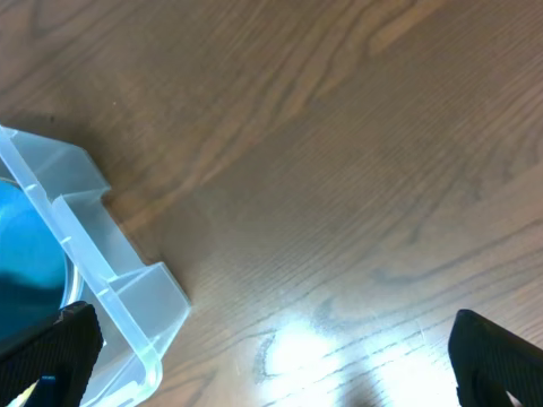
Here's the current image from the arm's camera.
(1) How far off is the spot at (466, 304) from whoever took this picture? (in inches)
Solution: 14.6 in
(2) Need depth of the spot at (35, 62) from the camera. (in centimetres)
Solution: 41.7 cm
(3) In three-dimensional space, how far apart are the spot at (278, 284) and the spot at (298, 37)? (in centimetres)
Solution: 25.9 cm
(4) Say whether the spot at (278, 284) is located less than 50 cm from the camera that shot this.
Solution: Yes
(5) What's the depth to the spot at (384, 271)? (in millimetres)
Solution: 381 mm
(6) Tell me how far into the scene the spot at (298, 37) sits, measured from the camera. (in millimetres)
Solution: 373 mm
